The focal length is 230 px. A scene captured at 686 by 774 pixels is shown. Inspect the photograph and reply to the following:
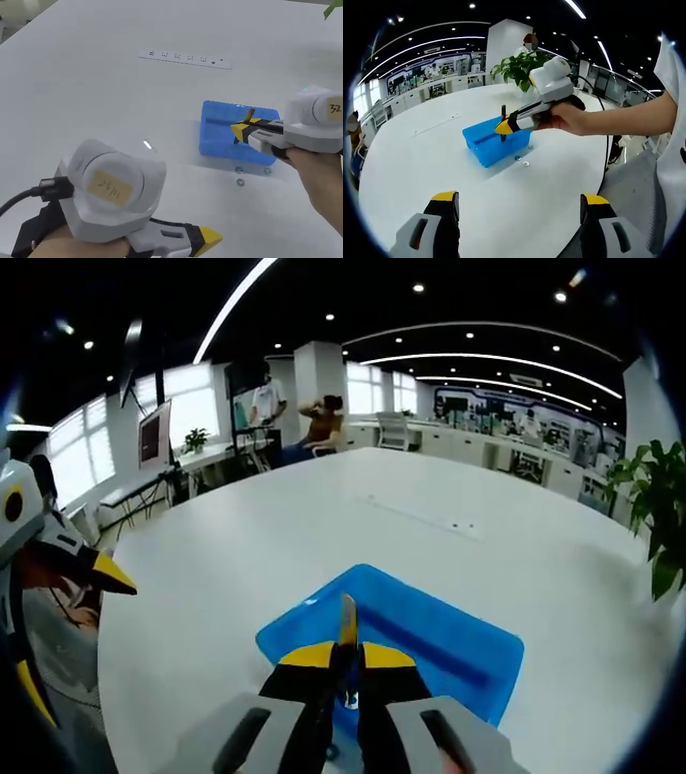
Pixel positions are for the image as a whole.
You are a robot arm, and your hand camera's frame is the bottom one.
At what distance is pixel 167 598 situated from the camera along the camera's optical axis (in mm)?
234

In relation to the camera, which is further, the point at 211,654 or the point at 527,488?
the point at 527,488

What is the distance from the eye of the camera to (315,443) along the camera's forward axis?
190.4 cm

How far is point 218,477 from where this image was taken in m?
2.16

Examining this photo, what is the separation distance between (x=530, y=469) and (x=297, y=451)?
12.469 ft

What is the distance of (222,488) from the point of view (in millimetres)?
650

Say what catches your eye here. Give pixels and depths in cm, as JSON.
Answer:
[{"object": "rectangular blue plastic container", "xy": [456, 651], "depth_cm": 15.5}]

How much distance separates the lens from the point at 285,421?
3862mm

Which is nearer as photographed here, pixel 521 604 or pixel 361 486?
pixel 521 604

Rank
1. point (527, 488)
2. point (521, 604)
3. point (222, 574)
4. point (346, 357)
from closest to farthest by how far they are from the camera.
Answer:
point (521, 604) < point (222, 574) < point (527, 488) < point (346, 357)

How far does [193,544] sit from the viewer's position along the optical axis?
356mm

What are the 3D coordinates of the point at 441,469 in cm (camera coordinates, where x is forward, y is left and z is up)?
(68.7, -31.6, 19.7)

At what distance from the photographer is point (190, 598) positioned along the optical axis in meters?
0.24

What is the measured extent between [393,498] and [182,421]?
13.071 feet

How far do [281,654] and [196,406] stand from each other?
4212 mm

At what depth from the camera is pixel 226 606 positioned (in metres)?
0.23

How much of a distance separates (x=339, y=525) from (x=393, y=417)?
2449 mm

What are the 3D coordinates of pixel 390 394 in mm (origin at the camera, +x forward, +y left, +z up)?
(4556, -1048, 3179)
